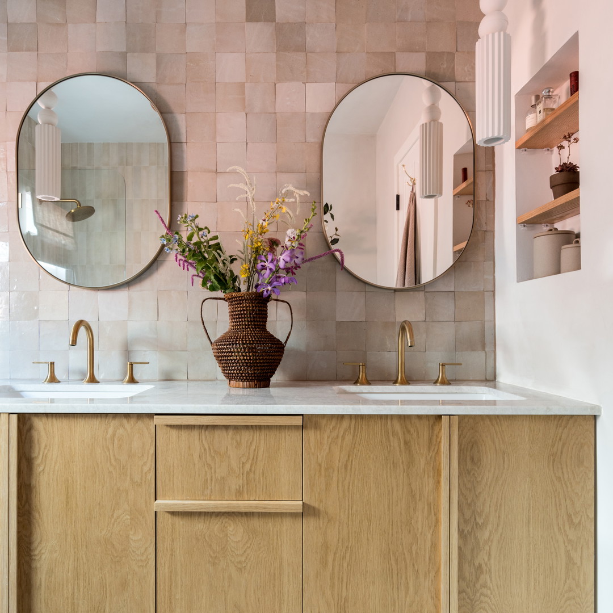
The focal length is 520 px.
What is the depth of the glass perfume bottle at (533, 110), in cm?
182.1
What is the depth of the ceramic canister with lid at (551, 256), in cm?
170.5
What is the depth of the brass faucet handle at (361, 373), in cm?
195.7
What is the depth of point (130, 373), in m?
1.992
